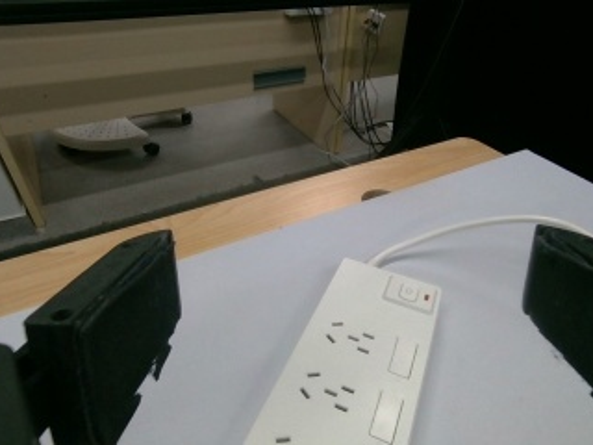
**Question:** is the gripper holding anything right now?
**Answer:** no, its fingers are open and there's nothing held between them.

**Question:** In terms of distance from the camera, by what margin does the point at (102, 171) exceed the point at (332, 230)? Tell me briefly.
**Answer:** 125.7 cm more distance.

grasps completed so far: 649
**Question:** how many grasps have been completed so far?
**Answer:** 649 grasps have been completed so far.

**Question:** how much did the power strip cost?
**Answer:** i can't tell its price from the photo.

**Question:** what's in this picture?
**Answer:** a white power strip lies on a pale sheet on a wooden table between two dark gripper fingers, with another desk and some loose cables in the background.

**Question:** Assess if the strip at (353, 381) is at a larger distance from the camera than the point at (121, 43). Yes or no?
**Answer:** no

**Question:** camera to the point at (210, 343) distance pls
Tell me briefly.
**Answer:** 30.0 cm.

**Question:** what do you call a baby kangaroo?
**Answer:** a baby kangaroo is called a joey.

